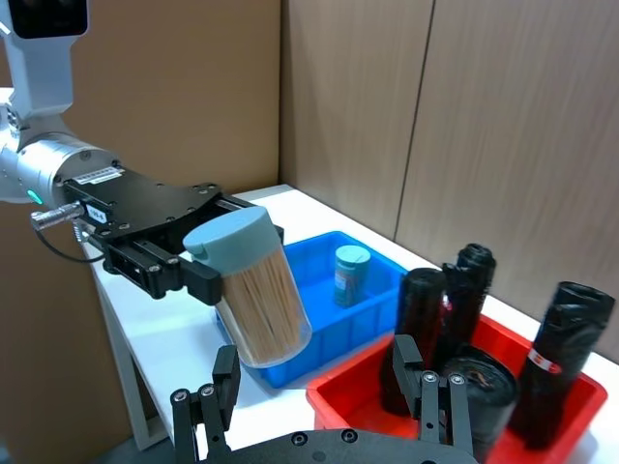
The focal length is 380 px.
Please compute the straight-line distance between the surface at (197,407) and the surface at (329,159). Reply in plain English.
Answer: About 0.749 metres, straight-line.
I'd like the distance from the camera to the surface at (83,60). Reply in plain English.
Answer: About 0.649 metres.
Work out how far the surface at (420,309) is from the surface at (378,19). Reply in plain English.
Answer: About 0.533 metres, straight-line.
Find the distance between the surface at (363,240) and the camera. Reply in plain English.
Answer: 0.760 metres or so.
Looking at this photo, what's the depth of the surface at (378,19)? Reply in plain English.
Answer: It's about 0.649 metres away.
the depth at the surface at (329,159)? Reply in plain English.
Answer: The camera is 0.847 metres from the surface at (329,159).
